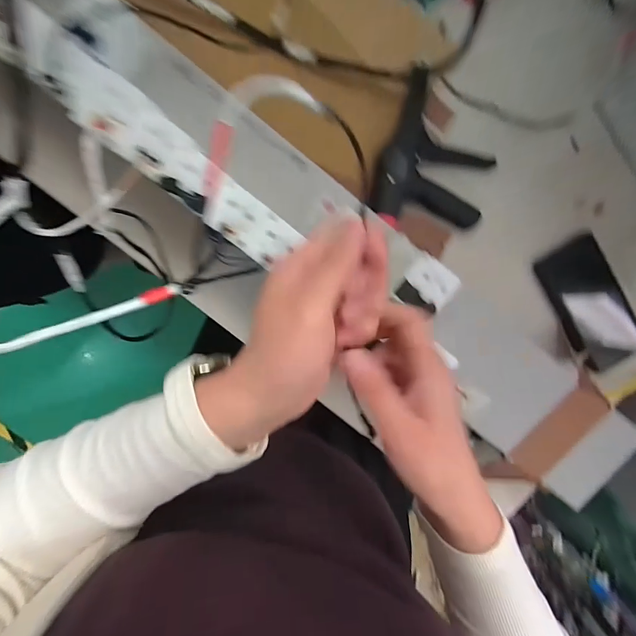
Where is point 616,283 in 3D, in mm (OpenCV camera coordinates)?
(364, -42, 430)

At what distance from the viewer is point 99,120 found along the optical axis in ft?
0.977

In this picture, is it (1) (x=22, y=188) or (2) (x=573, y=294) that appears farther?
(2) (x=573, y=294)

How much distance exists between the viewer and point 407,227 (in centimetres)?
41.2

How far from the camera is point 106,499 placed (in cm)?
20.4

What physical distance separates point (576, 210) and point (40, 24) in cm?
56.4

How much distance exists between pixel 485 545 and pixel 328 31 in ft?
1.667

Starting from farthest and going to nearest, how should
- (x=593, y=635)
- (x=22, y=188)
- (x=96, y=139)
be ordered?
(x=593, y=635)
(x=96, y=139)
(x=22, y=188)

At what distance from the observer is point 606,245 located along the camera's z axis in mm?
428

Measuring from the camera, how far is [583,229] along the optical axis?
43.0 centimetres

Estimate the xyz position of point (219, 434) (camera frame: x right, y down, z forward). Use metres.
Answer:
(-0.053, 0.063, 0.190)

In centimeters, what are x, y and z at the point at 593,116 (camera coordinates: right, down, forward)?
(32.3, -23.7, 41.2)

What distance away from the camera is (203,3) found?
0.364 m

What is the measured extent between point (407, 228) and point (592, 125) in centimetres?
24.9

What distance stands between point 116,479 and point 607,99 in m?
0.602

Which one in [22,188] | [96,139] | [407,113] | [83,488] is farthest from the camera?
[407,113]

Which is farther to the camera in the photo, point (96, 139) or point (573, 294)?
point (573, 294)

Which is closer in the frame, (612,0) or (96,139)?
(96,139)

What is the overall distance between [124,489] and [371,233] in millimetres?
203

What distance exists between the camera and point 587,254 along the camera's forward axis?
42.6cm

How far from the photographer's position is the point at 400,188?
1.299 feet

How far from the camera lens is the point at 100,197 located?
299mm

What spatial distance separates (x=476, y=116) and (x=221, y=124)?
0.295 meters
